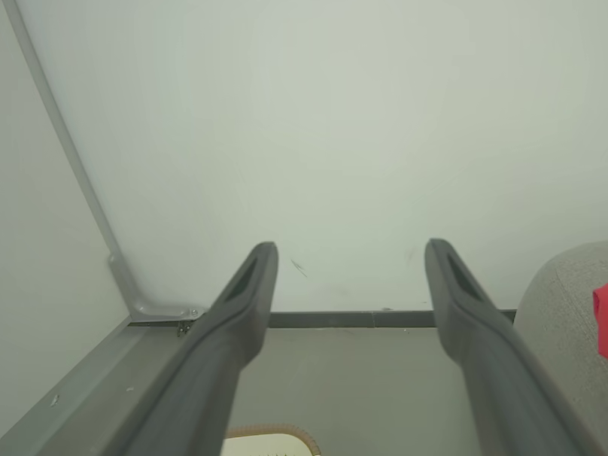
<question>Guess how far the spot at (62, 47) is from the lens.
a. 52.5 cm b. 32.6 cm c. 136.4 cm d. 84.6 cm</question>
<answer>d. 84.6 cm</answer>
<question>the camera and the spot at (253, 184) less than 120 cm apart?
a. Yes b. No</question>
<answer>a. Yes</answer>
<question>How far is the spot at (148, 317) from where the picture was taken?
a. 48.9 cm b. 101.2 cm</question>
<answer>b. 101.2 cm</answer>
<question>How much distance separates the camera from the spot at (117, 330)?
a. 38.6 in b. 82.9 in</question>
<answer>a. 38.6 in</answer>
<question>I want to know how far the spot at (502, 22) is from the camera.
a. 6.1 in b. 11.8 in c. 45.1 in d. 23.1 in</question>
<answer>d. 23.1 in</answer>
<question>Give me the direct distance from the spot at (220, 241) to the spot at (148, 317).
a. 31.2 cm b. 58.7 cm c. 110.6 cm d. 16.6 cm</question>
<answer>a. 31.2 cm</answer>
